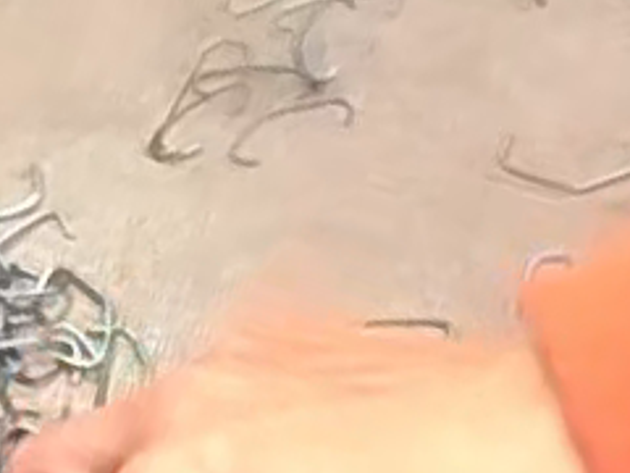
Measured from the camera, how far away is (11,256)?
0.411 m

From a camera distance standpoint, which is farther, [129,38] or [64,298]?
[129,38]

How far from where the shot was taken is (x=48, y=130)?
17.07 inches

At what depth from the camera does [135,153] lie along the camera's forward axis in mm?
428

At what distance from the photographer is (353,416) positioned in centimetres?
28.0

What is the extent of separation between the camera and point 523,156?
42.2 cm

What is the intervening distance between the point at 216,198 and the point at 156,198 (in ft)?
0.055

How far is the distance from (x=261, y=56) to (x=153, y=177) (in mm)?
53

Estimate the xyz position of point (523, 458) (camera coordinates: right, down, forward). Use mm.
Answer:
(37, 39, 270)

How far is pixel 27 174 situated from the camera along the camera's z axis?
425 mm

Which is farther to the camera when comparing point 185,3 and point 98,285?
point 185,3

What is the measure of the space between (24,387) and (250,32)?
13.1 cm

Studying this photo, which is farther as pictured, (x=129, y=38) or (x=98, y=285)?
(x=129, y=38)

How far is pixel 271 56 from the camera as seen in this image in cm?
44.7

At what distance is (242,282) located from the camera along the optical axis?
400mm

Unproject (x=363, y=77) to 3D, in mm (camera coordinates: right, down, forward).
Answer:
(14, -46, 440)

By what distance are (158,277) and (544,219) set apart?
0.345 ft

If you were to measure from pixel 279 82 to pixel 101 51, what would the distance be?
2.19 inches

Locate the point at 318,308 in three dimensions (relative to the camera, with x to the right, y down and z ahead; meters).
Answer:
(0.001, 0.019, 0.395)

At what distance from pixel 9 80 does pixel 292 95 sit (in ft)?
0.277

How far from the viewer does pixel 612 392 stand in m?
0.261
